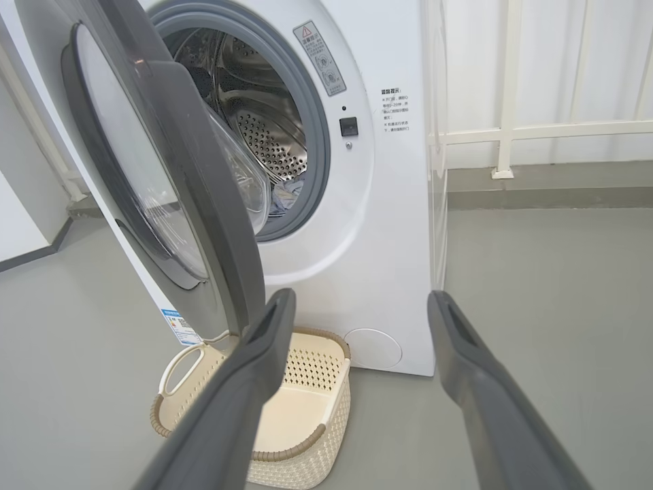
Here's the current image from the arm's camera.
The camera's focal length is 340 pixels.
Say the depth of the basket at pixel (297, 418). 56.1 cm.
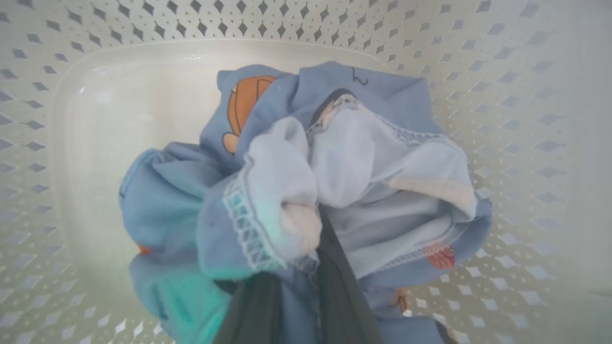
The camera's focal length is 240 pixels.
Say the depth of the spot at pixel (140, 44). 12.5 cm.
